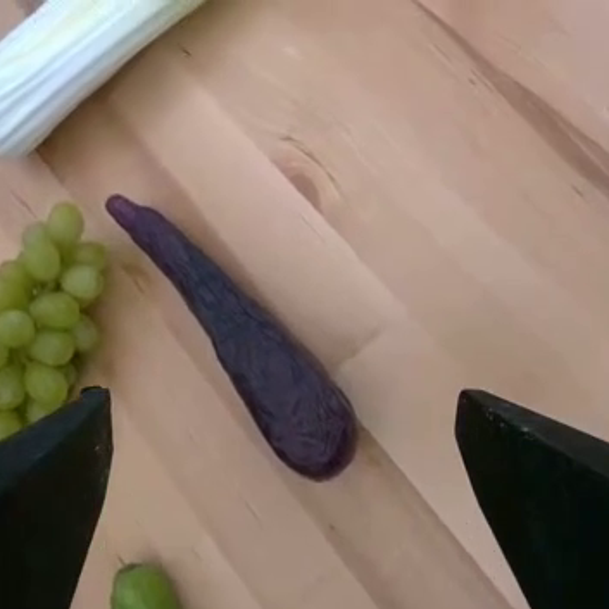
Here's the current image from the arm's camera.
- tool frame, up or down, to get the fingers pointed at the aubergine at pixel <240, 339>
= down
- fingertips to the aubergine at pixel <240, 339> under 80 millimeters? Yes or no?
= no
